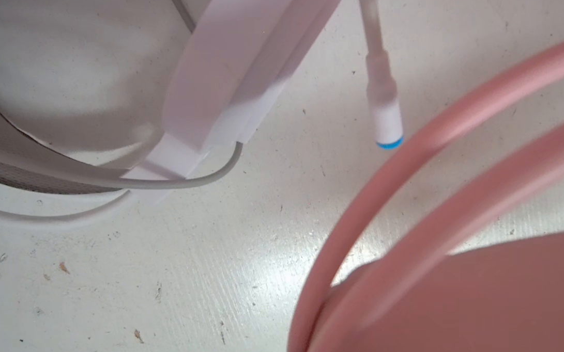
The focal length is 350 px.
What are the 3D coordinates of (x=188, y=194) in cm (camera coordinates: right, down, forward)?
(-5.7, 1.1, 21.7)

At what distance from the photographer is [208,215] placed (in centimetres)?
22.1

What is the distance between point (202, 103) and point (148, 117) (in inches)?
4.07

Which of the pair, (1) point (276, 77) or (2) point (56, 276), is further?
(2) point (56, 276)

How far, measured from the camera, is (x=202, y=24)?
0.103 meters

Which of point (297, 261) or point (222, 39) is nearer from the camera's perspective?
point (222, 39)

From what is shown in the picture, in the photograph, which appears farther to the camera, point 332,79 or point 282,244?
point 282,244

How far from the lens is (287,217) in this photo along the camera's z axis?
225 millimetres

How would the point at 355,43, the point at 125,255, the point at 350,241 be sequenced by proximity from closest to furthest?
the point at 350,241 → the point at 355,43 → the point at 125,255

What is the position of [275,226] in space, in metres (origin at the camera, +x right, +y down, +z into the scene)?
(-0.004, 0.031, 0.226)

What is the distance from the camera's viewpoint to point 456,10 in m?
0.202

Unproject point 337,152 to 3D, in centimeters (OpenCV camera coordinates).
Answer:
(3.5, -1.4, 21.7)

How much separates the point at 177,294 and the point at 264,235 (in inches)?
2.76

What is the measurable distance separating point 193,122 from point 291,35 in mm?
43

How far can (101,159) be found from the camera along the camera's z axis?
0.209 m

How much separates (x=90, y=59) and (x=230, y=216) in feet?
0.372

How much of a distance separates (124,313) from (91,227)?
0.193ft

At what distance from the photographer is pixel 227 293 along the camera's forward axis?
0.771ft

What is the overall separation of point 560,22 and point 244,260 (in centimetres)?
24.1

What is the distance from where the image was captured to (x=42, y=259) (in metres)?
0.220

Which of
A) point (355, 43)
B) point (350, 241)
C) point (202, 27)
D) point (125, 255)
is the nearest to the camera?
point (350, 241)

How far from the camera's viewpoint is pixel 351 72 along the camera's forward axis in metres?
0.206

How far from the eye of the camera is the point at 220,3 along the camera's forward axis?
10.2 centimetres
